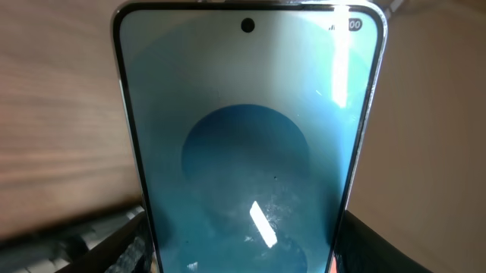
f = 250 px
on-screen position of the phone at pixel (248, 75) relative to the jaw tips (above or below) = above
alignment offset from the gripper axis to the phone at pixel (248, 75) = right by 0.2 centimetres, up by 5.7 centimetres
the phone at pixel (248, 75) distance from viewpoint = 6.9 centimetres
